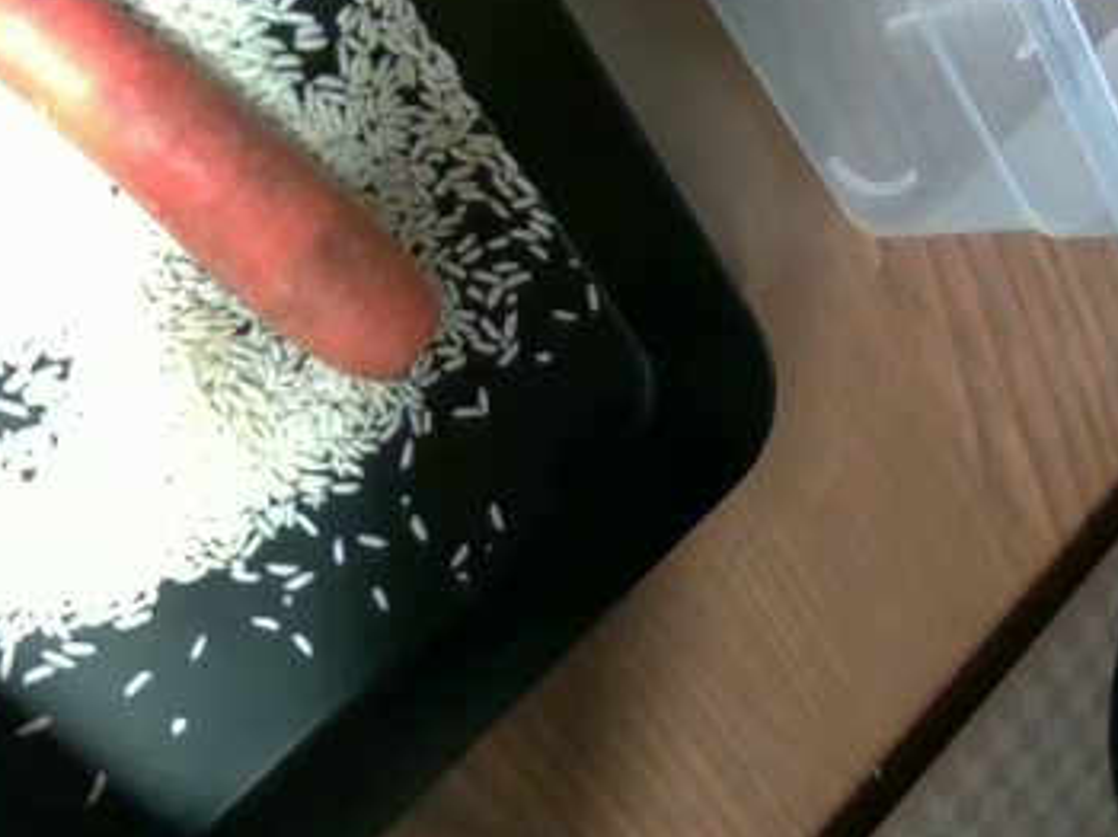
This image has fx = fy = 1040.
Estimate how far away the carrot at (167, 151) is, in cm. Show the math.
Physical size ≈ 2.7 cm
Endpoints: (130, 193), (226, 86)
Size in pixels = √((226 - 130)² + (193 - 86)²) = 144 px
Distance = focal length · physical size / size in pixels = 1040 · 2.7 / 144 = 19.5 cm
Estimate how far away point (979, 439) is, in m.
0.327
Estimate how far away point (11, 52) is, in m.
0.175
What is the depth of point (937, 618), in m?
0.333
